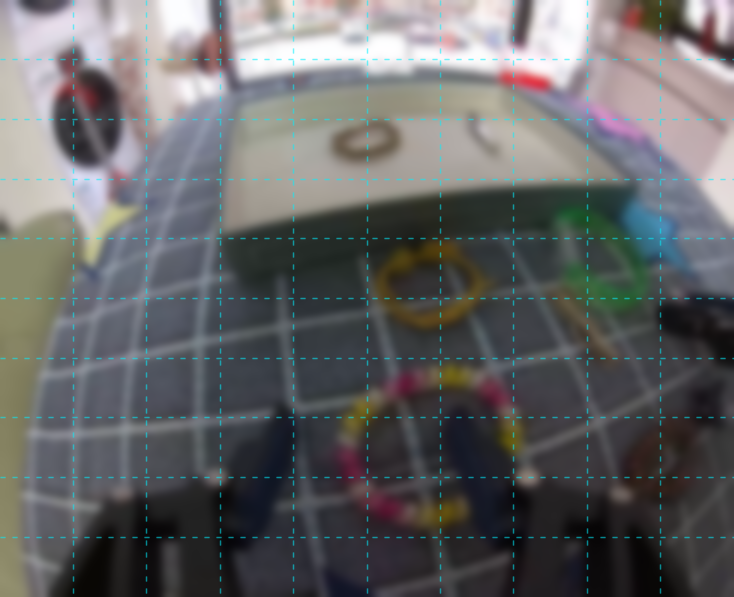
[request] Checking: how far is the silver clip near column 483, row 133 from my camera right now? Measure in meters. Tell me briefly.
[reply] Close to 0.250 m.
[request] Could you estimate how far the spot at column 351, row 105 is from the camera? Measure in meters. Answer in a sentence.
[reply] That's 0.284 m.
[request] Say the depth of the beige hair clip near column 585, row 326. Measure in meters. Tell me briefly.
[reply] Estimated at 0.143 m.
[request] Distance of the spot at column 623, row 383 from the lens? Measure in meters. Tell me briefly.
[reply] Looks like 0.126 m.
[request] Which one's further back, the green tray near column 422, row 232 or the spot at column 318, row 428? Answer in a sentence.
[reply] I'd go with the green tray near column 422, row 232.
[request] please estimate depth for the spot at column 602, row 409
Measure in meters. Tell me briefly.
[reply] Roughly 0.119 m from the viewpoint.
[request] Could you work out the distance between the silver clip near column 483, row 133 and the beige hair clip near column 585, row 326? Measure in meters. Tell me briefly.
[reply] roughly 0.191 m
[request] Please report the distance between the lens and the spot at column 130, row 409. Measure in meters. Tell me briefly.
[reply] Depth: 0.122 m.
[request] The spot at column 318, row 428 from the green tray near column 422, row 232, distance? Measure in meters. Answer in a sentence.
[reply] My estimate is 0.110 m.
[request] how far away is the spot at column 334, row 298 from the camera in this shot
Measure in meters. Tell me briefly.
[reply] Estimated at 0.157 m.
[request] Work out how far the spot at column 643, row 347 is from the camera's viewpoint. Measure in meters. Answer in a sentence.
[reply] It's about 0.138 m away.
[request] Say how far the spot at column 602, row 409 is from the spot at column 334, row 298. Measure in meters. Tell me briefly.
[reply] Approximately 0.140 m.
